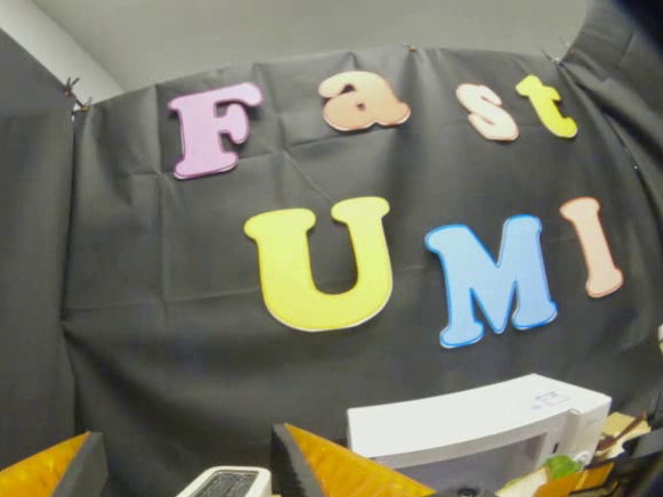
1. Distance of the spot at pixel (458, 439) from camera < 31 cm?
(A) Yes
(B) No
B
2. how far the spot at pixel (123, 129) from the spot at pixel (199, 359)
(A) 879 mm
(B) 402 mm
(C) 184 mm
A
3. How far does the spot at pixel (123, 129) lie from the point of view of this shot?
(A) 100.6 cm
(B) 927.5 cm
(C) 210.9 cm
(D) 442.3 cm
A
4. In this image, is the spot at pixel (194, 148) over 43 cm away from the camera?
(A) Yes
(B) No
A
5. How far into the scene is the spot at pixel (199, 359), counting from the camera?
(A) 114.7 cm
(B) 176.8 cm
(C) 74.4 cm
C
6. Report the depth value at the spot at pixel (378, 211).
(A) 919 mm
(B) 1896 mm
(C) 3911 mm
A
